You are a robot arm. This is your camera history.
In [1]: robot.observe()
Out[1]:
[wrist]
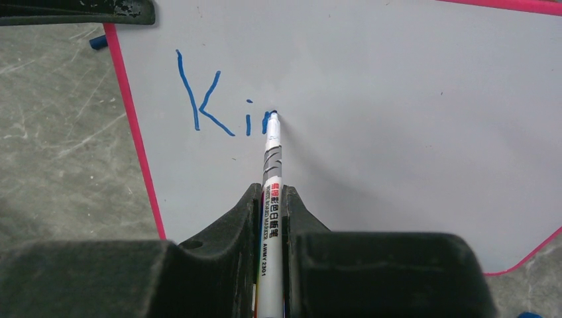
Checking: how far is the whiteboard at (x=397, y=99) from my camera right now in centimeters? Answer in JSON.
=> {"value_cm": 19.1}
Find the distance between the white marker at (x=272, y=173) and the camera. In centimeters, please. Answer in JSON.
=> {"value_cm": 14.8}
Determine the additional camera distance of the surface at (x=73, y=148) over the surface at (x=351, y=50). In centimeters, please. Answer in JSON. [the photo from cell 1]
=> {"value_cm": 18.2}
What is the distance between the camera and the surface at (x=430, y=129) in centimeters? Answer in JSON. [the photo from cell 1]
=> {"value_cm": 20.9}
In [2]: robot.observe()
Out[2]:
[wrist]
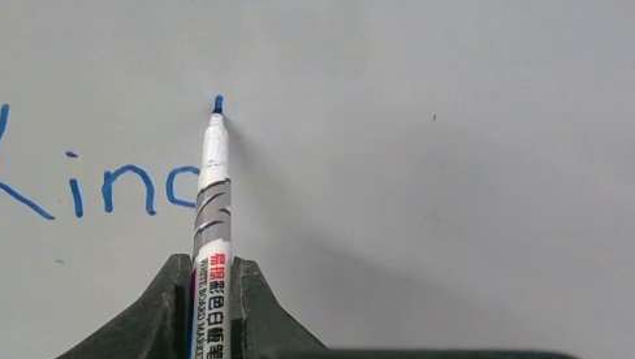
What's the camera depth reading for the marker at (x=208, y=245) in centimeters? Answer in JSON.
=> {"value_cm": 14.0}
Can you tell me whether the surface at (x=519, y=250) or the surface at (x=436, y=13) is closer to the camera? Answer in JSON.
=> {"value": "surface at (x=436, y=13)"}
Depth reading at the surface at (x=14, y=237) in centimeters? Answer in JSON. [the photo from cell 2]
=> {"value_cm": 20.0}
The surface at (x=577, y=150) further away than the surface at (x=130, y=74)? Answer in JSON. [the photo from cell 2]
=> {"value": true}
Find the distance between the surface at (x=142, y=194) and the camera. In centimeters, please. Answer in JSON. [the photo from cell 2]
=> {"value_cm": 20.1}
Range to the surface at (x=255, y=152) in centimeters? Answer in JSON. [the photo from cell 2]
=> {"value_cm": 20.1}
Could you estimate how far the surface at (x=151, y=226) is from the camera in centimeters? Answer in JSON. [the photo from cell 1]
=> {"value_cm": 34.4}
